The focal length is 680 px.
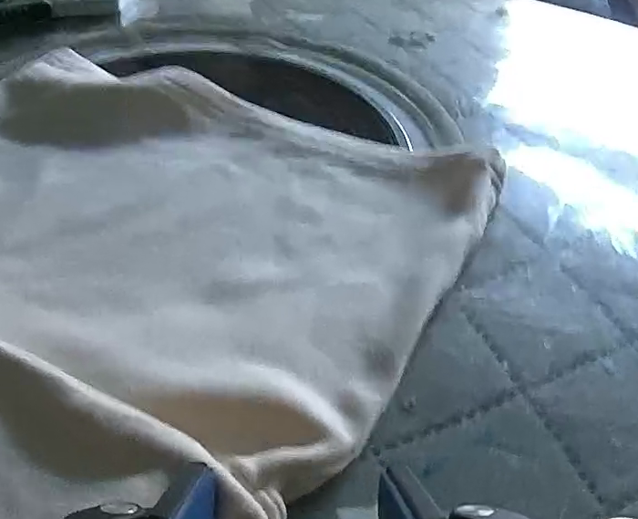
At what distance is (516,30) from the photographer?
48.1cm

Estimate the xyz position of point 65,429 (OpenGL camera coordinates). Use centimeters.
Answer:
(-7.3, -4.8, -18.1)

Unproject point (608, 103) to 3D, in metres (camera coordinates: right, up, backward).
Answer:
(0.184, 0.102, -0.396)

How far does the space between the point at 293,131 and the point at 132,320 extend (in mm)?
142

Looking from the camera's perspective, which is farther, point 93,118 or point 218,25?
point 218,25

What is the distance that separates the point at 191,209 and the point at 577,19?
16.06 inches

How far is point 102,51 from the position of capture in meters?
0.415

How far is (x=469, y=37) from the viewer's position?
0.458m

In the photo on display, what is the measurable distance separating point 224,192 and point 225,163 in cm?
2.4

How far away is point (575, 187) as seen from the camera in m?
0.317

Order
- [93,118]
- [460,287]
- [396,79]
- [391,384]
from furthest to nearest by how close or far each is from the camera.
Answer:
[396,79] → [93,118] → [460,287] → [391,384]

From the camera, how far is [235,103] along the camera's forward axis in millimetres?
344

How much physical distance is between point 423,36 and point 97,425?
364 mm

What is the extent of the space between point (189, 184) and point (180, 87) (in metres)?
0.075

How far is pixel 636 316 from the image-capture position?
24.8 centimetres

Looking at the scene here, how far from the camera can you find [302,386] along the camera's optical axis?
0.203 m

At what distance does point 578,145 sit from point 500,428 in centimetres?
20.4

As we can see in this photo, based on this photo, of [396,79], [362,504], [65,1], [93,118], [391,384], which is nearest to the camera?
[362,504]

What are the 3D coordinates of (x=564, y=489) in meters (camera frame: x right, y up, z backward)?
(0.076, -0.069, -0.188)

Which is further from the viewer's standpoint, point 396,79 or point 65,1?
point 65,1

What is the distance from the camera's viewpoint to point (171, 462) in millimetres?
175

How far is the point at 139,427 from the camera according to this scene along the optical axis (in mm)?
180

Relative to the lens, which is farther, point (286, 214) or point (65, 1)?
point (65, 1)
